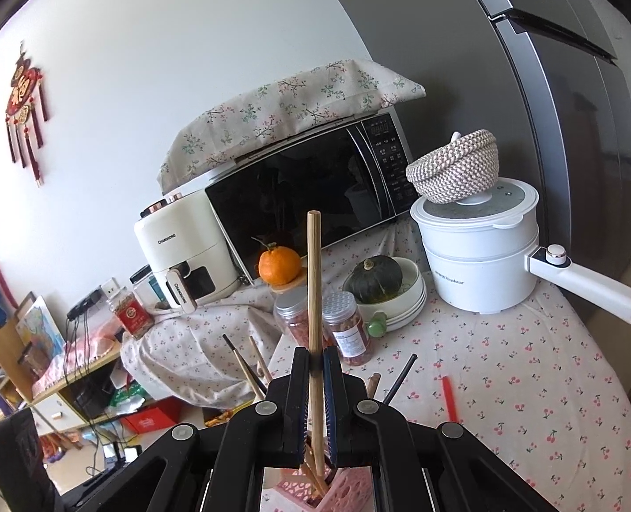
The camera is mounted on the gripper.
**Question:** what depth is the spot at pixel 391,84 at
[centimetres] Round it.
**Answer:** around 48 centimetres

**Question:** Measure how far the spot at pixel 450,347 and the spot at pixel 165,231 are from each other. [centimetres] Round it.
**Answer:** around 66 centimetres

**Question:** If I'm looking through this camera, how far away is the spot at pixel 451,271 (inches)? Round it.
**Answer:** around 16 inches

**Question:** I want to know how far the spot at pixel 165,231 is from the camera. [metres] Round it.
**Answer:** around 0.60 metres

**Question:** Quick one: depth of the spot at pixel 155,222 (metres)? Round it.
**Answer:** around 0.59 metres

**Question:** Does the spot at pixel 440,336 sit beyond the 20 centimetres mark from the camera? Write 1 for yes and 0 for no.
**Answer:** 1

